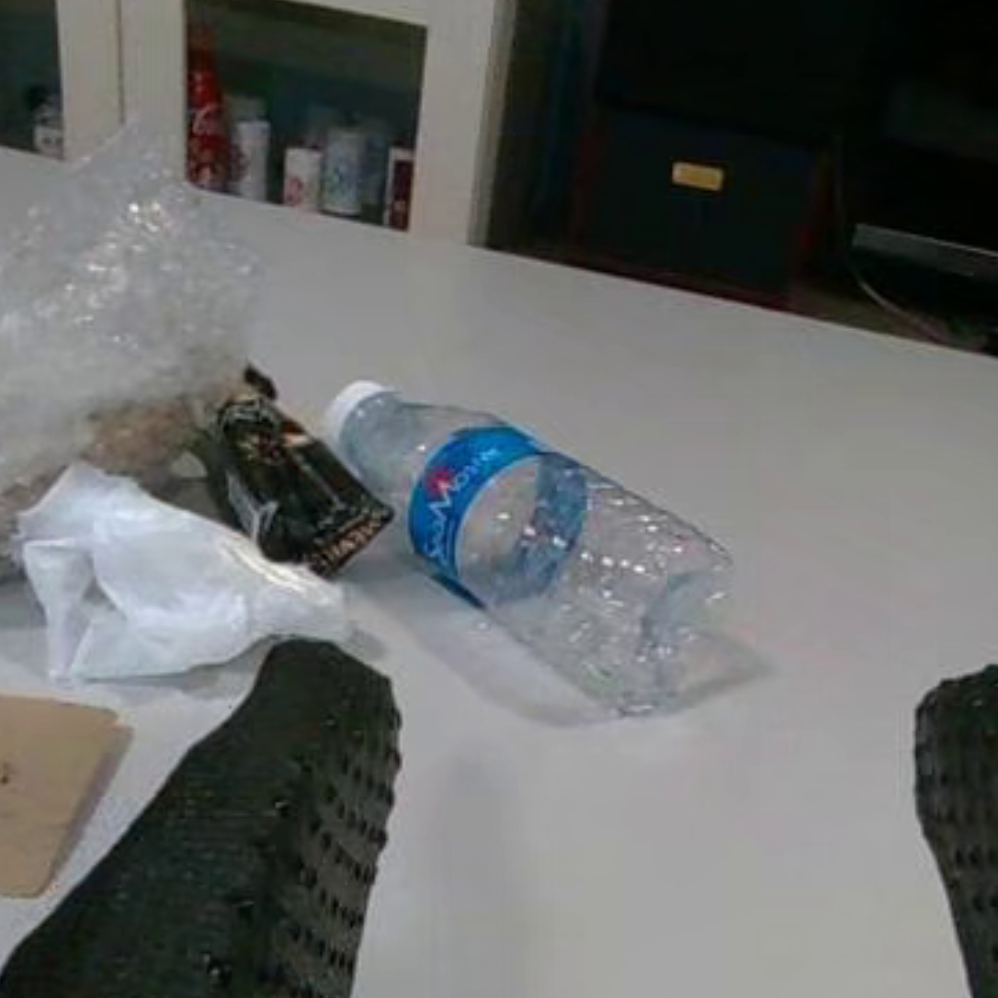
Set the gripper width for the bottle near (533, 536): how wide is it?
0.052 metres
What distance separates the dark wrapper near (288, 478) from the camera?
0.332 metres
